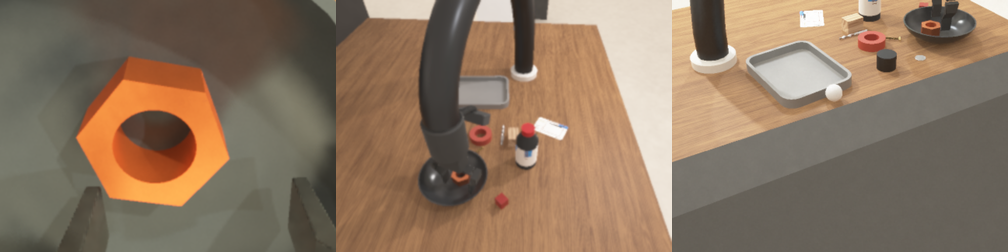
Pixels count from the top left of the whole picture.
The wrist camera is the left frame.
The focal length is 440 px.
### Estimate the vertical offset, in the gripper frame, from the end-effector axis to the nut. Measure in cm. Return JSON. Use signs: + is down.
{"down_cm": -1.4}

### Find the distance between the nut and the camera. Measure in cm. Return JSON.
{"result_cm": 14.0}

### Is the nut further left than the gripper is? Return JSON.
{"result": true}

